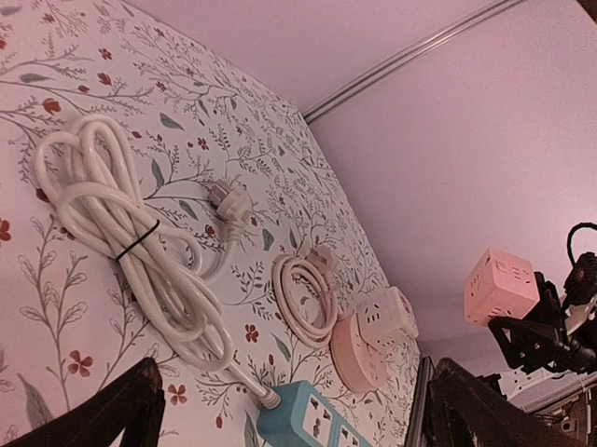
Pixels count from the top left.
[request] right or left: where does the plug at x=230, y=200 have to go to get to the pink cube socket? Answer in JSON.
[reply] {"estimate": "right"}
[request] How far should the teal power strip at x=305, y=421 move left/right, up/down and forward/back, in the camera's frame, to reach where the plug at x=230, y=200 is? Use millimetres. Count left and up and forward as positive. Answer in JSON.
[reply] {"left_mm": 63, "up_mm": 161, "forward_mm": 76}
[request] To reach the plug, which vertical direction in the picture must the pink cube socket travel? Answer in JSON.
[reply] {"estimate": "up"}
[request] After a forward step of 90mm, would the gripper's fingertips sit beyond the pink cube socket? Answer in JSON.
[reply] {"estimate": false}
